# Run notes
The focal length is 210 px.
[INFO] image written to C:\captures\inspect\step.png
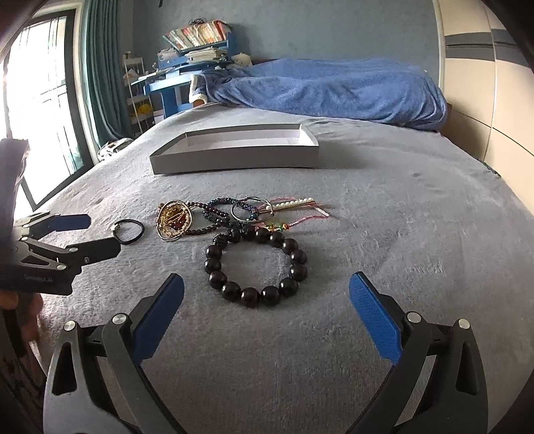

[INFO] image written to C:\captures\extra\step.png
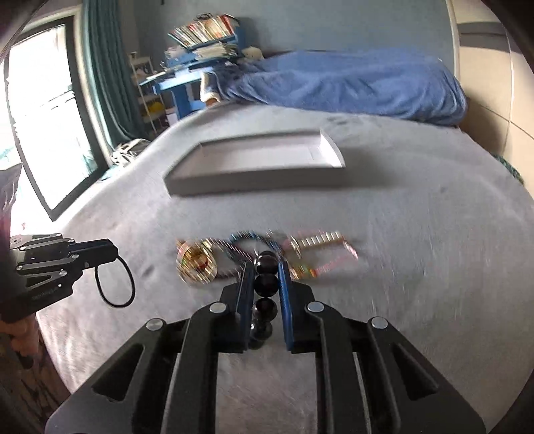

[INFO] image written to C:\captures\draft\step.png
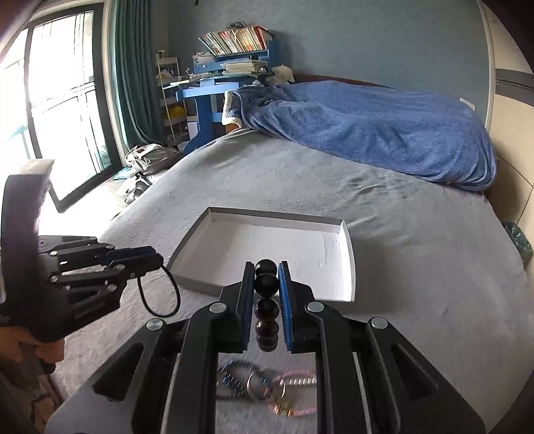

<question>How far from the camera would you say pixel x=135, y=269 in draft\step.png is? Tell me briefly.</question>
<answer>It's 0.150 m away.</answer>
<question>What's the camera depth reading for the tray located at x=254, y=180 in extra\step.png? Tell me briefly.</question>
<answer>It's roughly 0.299 m from the lens.</answer>
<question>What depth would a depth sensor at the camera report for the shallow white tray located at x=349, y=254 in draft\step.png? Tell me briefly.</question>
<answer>Roughly 0.323 m from the viewpoint.</answer>
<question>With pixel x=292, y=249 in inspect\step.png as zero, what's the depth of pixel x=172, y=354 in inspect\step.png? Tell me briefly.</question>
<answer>Approximately -0.069 m.</answer>
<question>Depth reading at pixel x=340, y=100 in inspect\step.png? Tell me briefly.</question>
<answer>0.804 m, roughly.</answer>
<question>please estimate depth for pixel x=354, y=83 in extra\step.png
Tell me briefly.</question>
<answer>Around 0.731 m.</answer>
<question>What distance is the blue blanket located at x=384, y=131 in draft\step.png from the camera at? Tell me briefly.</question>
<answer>Estimated at 0.712 m.</answer>
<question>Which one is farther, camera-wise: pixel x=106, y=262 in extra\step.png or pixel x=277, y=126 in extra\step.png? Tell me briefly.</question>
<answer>Pixel x=277, y=126 in extra\step.png sits farther back.</answer>
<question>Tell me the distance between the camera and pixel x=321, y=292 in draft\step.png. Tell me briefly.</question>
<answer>About 0.301 m from the camera.</answer>
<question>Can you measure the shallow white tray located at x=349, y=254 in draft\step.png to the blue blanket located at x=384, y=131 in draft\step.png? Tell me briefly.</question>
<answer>Approximately 0.693 m.</answer>
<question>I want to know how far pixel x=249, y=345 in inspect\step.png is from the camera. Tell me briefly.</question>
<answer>Estimated at 0.112 m.</answer>
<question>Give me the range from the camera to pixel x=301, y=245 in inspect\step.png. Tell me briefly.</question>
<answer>I'd estimate 0.185 m.</answer>
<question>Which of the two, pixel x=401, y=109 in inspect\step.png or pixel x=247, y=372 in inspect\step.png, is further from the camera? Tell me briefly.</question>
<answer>Pixel x=401, y=109 in inspect\step.png, by depth.</answer>
